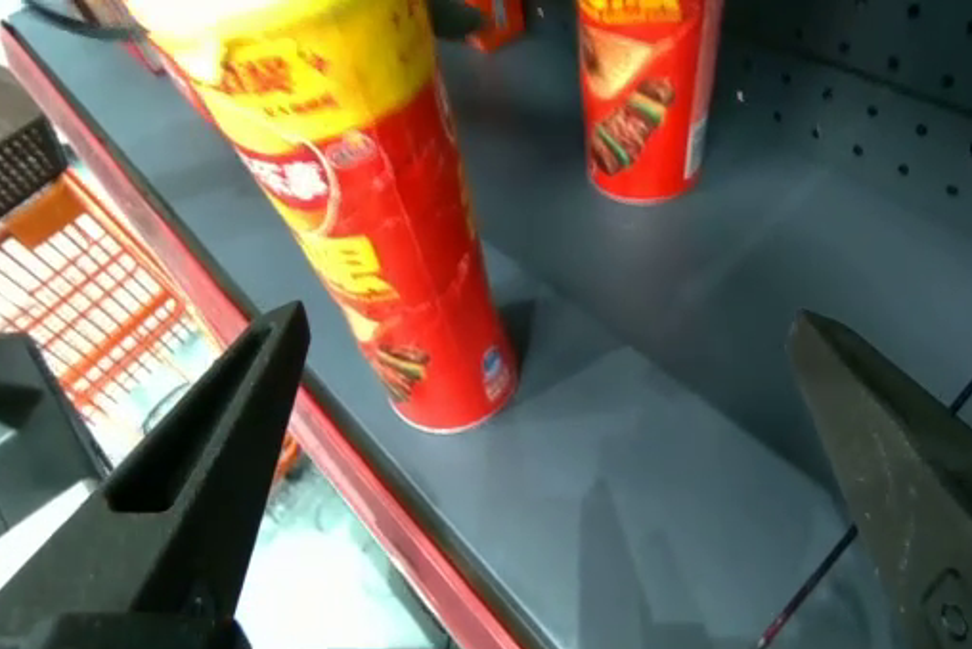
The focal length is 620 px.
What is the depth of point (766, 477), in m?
0.262
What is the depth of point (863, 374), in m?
0.098
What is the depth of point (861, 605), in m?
0.229
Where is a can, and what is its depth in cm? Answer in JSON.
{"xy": [649, 39], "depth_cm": 28.5}
